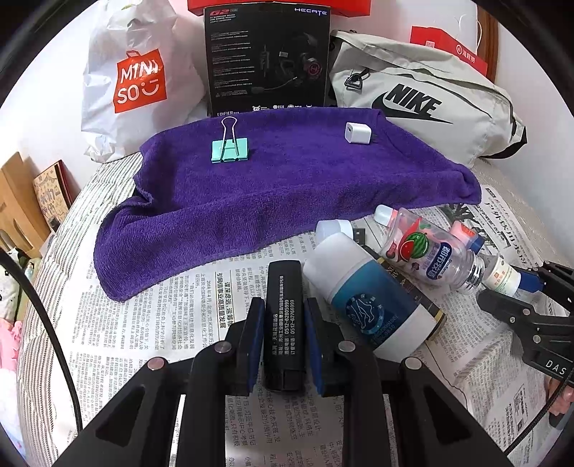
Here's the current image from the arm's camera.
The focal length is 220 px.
Determine whether point (256, 402) is positioned farther from the camera than point (342, 195). Write 1 for yes and 0 for no.
Answer: 0
How long would a straight line from point (107, 319) to point (256, 338) be in metres?
Answer: Roughly 0.115 m.
Distance of point (256, 338) from camera < 0.067 m? Write 1 for yes and 0 for no.
Answer: 0
